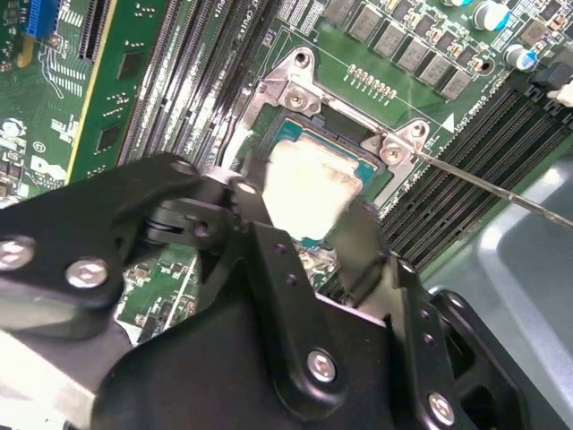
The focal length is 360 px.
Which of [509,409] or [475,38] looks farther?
[475,38]

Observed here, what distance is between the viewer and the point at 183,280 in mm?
201

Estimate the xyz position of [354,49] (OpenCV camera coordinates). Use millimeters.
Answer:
(25, -60, 130)

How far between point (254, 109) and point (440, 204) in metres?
0.096

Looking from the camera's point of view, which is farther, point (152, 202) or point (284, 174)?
point (284, 174)

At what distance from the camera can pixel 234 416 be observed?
0.178ft

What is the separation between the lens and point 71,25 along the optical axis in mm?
127

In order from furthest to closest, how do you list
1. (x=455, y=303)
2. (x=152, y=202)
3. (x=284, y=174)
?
(x=284, y=174) → (x=455, y=303) → (x=152, y=202)

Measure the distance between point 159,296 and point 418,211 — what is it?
0.152 meters

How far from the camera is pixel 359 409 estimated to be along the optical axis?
66 mm

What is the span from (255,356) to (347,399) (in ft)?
0.064

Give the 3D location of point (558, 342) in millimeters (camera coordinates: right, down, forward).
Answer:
(100, 47, 129)

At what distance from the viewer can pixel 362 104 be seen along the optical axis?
0.142 metres

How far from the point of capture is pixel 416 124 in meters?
0.144

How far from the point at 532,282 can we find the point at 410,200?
60 millimetres

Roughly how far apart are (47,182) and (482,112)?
0.194 meters

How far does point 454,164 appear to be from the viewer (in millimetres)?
155

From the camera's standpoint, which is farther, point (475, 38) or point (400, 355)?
point (475, 38)

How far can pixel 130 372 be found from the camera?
0.053m

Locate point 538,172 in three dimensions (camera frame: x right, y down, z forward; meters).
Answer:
(0.113, -0.018, 0.157)

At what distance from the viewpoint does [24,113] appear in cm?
14.6

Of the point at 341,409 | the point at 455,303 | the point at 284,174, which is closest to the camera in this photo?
the point at 341,409

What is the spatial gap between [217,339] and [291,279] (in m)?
0.022
